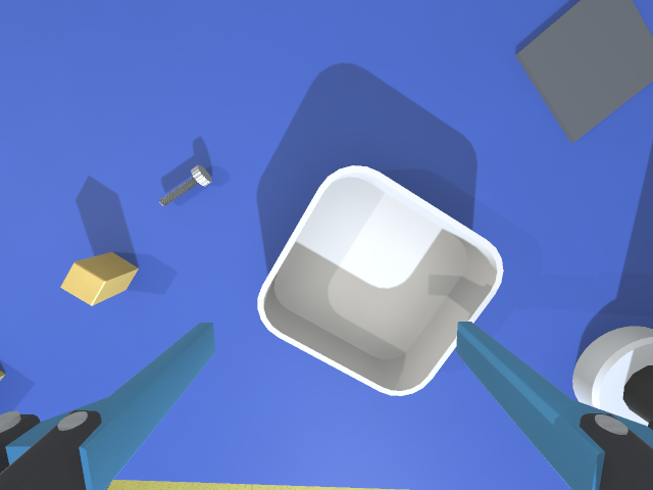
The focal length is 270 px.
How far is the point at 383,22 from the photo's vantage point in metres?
0.183

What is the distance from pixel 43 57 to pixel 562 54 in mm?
362

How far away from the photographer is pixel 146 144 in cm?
19.6

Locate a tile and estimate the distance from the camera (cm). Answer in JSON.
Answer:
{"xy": [590, 62], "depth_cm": 18.5}

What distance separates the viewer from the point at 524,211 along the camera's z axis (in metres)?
0.207

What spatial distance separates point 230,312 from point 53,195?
160mm

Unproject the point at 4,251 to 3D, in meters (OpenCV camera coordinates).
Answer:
(-0.255, 0.005, 0.210)

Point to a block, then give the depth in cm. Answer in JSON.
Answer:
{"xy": [99, 278], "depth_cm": 18.0}

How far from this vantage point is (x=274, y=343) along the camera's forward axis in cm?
22.6

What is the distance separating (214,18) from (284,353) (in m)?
0.255

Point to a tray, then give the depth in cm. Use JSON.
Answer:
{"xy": [378, 282], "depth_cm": 21.3}

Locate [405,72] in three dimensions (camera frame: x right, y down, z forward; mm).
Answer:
(56, -122, 189)

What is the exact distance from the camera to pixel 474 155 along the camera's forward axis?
199 mm

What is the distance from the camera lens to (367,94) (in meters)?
0.191

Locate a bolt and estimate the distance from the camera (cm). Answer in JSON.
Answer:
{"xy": [197, 178], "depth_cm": 18.7}

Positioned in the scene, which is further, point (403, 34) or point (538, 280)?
point (538, 280)

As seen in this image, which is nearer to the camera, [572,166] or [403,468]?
[572,166]

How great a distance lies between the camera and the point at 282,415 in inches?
9.39

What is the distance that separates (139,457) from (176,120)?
0.980 feet

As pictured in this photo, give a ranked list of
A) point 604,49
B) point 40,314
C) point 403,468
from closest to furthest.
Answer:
1. point 604,49
2. point 40,314
3. point 403,468

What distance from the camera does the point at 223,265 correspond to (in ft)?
0.699
